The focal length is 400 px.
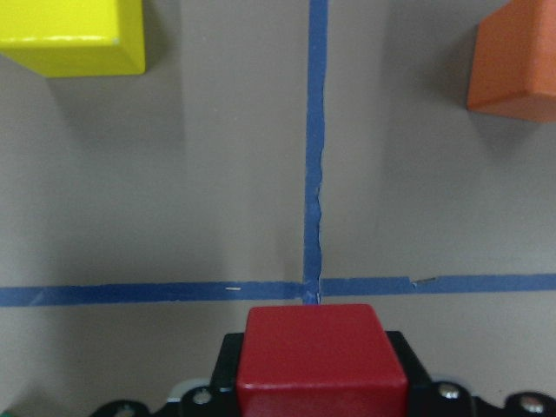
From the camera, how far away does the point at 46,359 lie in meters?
0.20

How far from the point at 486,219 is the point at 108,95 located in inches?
8.29

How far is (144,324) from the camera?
208 millimetres

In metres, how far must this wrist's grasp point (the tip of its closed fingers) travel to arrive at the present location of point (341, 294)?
0.06

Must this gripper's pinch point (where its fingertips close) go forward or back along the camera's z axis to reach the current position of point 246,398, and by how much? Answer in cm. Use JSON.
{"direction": "back", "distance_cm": 3.9}

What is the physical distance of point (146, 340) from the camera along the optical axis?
0.686 feet

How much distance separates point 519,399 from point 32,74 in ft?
0.76

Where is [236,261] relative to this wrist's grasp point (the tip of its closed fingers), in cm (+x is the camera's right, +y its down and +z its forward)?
(-3.5, -3.0, 5.1)

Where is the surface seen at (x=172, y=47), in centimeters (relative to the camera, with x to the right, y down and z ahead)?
(-5.3, -8.0, 19.9)

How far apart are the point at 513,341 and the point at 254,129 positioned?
0.627 feet

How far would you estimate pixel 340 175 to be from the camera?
21.3cm

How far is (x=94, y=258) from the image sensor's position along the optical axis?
203 millimetres

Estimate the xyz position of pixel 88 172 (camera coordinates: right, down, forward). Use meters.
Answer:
(-0.095, -0.019, 0.199)

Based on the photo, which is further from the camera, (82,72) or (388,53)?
(388,53)

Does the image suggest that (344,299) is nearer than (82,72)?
No

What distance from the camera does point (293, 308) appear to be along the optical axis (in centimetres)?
15.9

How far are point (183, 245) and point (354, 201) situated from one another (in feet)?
0.30

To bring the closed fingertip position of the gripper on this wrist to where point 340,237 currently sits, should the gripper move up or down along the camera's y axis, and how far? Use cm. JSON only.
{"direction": "up", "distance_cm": 4.3}

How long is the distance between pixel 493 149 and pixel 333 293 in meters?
0.12

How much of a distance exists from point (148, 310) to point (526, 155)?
222mm

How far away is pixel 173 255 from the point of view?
0.21 meters

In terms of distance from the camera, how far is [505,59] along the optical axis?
0.19 m

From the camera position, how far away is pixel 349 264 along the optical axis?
0.22m

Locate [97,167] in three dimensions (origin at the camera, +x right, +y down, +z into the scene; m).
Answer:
(-0.091, -0.021, 0.200)

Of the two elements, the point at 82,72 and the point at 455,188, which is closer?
the point at 82,72
